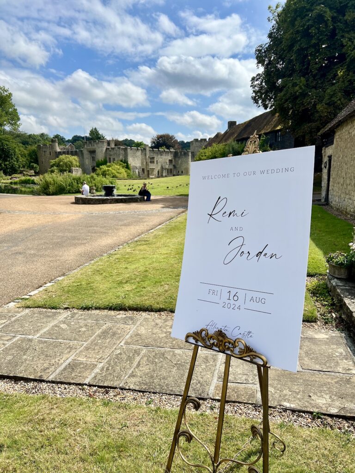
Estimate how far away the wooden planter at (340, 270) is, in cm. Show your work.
Edge pixels: (328, 270), (349, 273)
Physical size ~ 32.9 cm
Apparent size = sqrt((349 - 328)**2 + (273 - 270)**2) = 21 px
Focal length ~ 300 px
Distance from the camera = focal length * physical size / apparent size = 300 * 32.9 / 21 = 470.0 cm
